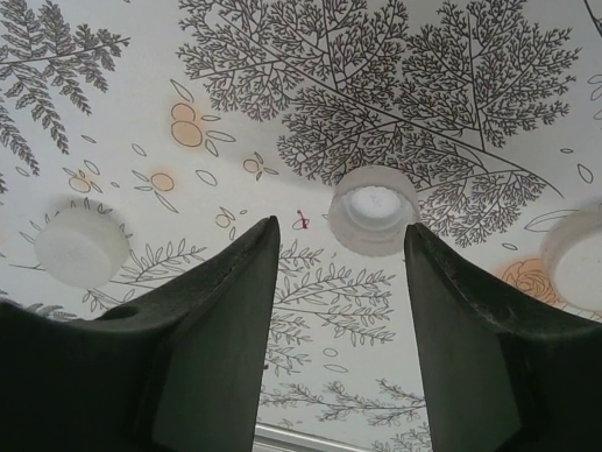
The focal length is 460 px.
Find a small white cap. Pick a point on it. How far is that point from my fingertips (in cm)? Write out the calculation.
Where the fingertips would meet: at (340, 229), depth ≈ 14.9 cm
Small white cap: at (80, 247), depth ≈ 17.1 cm
Ahead = object depth - fingertip depth = 17.1 - 14.9 = 2.2 cm
Right of the fingertips ≈ -9.8 cm
Down from the fingertips ≈ 1.0 cm
Straight-line distance = √(ahead² + right² + down²) = √(2.2² + (-9.8)² + 1.0²) = 10.1 cm
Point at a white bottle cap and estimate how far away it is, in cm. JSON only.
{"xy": [375, 200], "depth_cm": 15.8}
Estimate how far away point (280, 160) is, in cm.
16.0
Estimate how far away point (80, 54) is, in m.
0.147
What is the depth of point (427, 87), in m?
0.142
